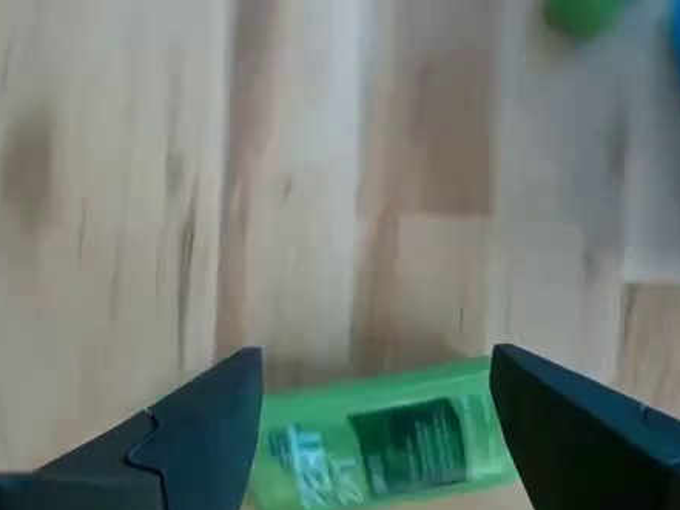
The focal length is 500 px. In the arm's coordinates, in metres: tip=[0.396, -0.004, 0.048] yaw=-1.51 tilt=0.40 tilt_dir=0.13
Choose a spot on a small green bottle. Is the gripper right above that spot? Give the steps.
Small green bottle: pixel (378, 441)
Going straight down, the gripper lands at: (375, 340)
Error right in the picture: about -0.001 m
Error up in the picture: about -0.025 m
Picture right, in the arm's axes = (cos(yaw), sin(yaw)) = (cos(-1.51), sin(-1.51)) = (0.061, -0.998)
Picture up, in the arm's axes = (-sin(yaw), cos(yaw)) = (0.998, 0.061)
Move = error right * picture right + error up * picture up = -0.001 * (0.061, -0.998) + (-0.025) * (0.998, 0.061) = (-0.025, -0.001) m
Target = tip + move = (0.396, -0.004) + (-0.025, -0.001) = (0.371, -0.005) m
Length of the move = sqrt((-0.025)^2 + (-0.001)^2) = 0.025 m
Lined up (within 0.02 m)? 0.025 >= 0.02, so no
